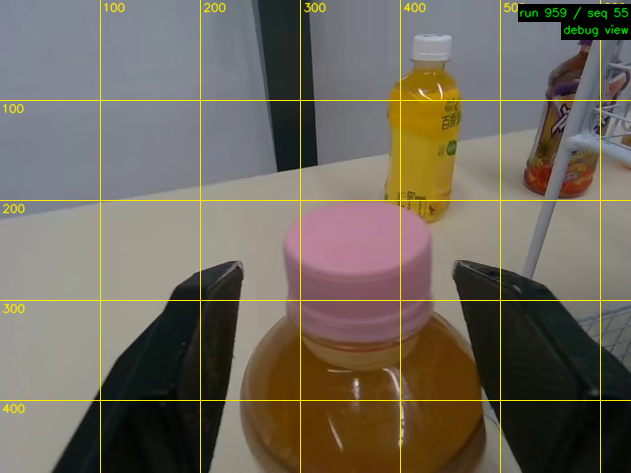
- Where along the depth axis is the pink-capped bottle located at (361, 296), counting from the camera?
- The pink-capped bottle located at (361, 296) has a depth from the camera of 6.9 cm.
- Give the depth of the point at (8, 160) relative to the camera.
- The point at (8, 160) is at a depth of 54.0 cm.
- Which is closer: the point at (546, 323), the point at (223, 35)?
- Comparing the point at (546, 323) with the point at (223, 35), the nearer to the camera is the point at (546, 323).
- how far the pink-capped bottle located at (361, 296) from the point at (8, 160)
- Straight-line distance, the pink-capped bottle located at (361, 296) to the point at (8, 160): 65.9 cm.
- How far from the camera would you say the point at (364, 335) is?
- In this image, the depth of the point at (364, 335) is roughly 7.4 cm.
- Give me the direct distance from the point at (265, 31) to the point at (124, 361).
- The vector from the point at (265, 31) to the point at (124, 361) has a length of 55.4 cm.
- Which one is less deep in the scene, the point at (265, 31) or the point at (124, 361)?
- Of the point at (265, 31) and the point at (124, 361), the camera is closer to the point at (124, 361).
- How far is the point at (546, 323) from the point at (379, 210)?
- The point at (546, 323) and the point at (379, 210) sit about 3.6 cm from each other.
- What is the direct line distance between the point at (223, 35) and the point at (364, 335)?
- Going straight from the point at (223, 35) to the point at (364, 335) covers 56.9 cm.
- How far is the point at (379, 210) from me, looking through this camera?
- The point at (379, 210) has a depth from the camera of 8.0 cm.
